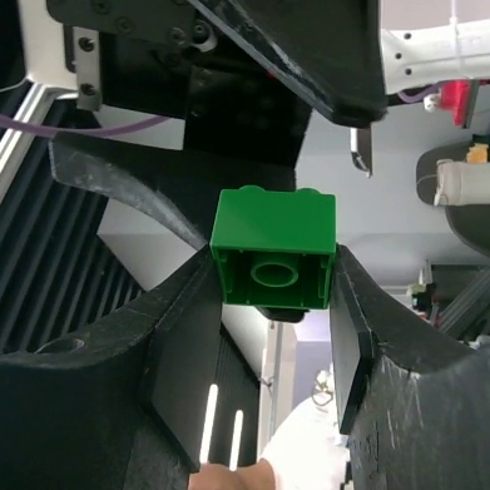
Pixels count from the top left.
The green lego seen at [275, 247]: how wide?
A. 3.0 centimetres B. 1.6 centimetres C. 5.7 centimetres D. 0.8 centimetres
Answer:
A
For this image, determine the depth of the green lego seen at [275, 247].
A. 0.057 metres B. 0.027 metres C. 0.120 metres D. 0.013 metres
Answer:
C
